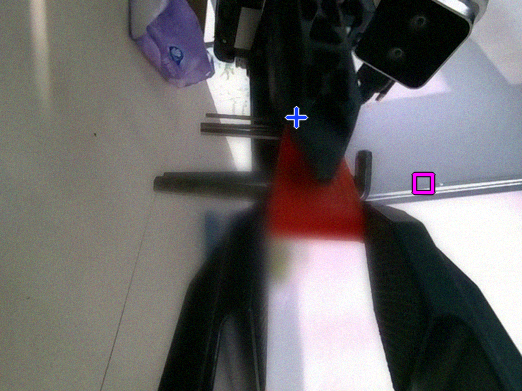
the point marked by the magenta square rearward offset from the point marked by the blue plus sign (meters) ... 0.798
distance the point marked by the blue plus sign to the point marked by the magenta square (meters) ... 0.901
